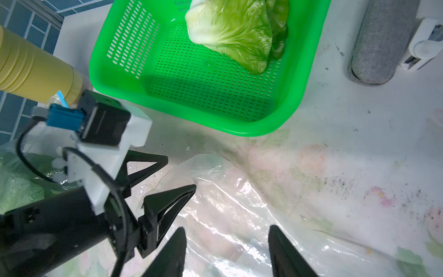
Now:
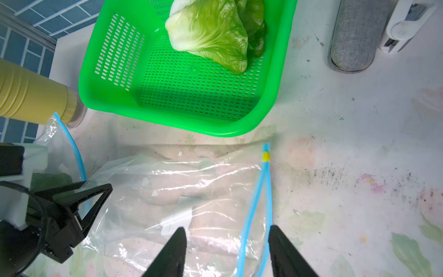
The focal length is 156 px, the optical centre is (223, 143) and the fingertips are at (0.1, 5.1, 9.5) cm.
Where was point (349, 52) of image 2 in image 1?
[371, 65]
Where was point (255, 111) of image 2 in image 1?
[278, 113]
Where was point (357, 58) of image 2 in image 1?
[378, 72]
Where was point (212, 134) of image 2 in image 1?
[229, 132]
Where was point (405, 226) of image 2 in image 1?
[411, 242]
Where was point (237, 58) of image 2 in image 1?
[257, 57]
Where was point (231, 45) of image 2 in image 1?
[253, 44]
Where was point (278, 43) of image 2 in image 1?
[306, 47]
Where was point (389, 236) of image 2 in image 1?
[394, 249]
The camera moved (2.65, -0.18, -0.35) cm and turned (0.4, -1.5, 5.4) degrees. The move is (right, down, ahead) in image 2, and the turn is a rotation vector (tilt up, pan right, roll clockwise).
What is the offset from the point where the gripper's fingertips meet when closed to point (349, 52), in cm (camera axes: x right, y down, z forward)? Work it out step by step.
Match in image 1: (371, 65)
Lens distortion: small
Without the rotation = (371, 65) rotated by (-0.4, 1.5, -5.4) degrees = (370, 50)
Disparity in x = 370 − 349 = 21 px
Pixels from centre = 370 − 223 = 147 px
Depth = (focal length × move right − pixels from centre × move ahead) / disparity = (156 × 2.65 − 147 × (-0.35)) / 21 = (413.4 − (-51.45)) / 21 = 464.85 / 21 = 22.1 cm
Right of the camera ≈ 17.8 cm
Down from the camera ≈ -12.0 cm
From the fingertips = (right, down, depth) − fingertips = (17.8, -12.0, 22.1) − (0.1, 5.1, 9.5) = (17.7, -17.1, 12.6) cm
Would closing now pinch that exact spot? no
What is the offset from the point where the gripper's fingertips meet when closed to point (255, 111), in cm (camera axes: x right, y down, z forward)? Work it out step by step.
Match in image 1: (278, 113)
Lens distortion: small
Without the rotation = (278, 113) rotated by (-0.4, 1.5, -5.4) degrees = (279, 109)
Disparity in x = 279 − 255 = 24 px
Pixels from centre = 279 − 223 = 56 px
Depth = (focal length × move right − pixels from centre × move ahead) / disparity = (156 × 2.65 − 56 × (-0.35)) / 24 = (413.4 − (-19.6)) / 24 = 433 / 24 = 18.0 cm
Right of the camera ≈ 3.7 cm
Down from the camera ≈ -3.5 cm
From the fingertips = (right, down, depth) − fingertips = (3.7, -3.5, 18.0) − (0.1, 5.1, 9.5) = (3.6, -8.6, 8.5) cm
Would closing now pinch that exact spot? no
